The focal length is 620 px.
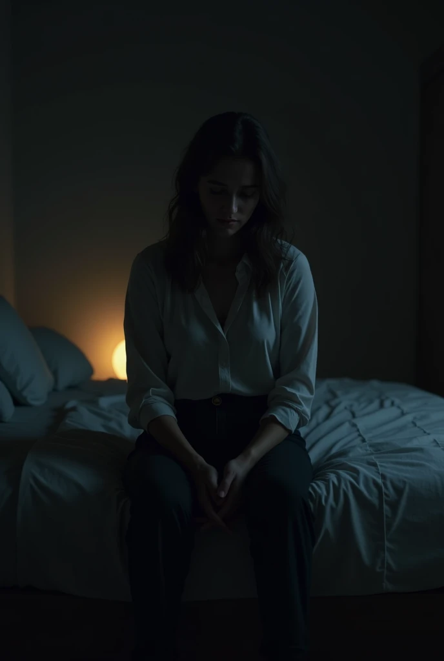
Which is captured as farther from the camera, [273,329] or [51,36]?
[51,36]

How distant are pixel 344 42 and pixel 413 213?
978mm

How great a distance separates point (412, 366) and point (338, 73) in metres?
1.64

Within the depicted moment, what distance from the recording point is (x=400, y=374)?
11.5 ft

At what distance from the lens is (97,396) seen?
2.38 metres

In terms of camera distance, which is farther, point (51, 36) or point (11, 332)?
point (51, 36)

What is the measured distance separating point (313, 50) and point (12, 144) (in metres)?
1.67

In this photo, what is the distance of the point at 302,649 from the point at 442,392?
2273 mm

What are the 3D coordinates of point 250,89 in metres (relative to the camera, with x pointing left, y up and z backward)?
(-0.15, 1.28, -3.31)

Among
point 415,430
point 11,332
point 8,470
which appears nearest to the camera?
point 8,470

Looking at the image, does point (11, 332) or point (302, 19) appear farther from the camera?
point (302, 19)

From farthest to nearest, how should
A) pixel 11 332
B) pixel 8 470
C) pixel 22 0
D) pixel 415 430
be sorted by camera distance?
1. pixel 22 0
2. pixel 11 332
3. pixel 415 430
4. pixel 8 470

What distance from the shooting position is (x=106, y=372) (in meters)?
3.44

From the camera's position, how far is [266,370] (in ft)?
4.68

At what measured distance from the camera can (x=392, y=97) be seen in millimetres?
3352

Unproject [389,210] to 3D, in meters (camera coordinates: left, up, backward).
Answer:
(-0.91, 0.65, -3.40)

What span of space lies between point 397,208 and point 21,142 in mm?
2041

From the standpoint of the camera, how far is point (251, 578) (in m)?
1.21

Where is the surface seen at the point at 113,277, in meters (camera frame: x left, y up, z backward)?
(0.59, 0.28, -3.38)

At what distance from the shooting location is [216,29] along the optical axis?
129 inches

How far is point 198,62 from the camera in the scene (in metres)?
3.29

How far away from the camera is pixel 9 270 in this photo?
3248 millimetres

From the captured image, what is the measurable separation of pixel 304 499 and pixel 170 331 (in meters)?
0.50
